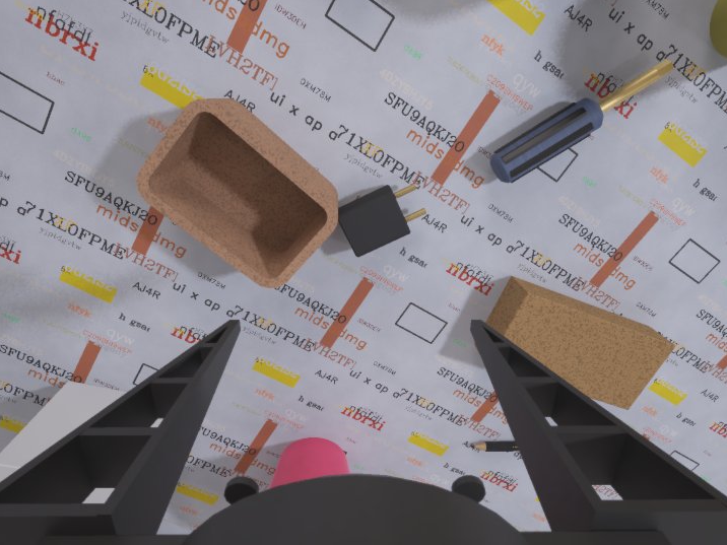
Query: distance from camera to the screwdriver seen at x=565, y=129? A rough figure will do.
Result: Around 278 mm
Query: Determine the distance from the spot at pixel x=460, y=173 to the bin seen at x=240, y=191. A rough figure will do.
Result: Around 156 mm
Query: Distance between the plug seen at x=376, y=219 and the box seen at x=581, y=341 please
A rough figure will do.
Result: Around 185 mm
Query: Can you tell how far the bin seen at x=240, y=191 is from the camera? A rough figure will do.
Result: Around 301 mm
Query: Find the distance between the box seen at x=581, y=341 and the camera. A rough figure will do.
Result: Around 329 mm
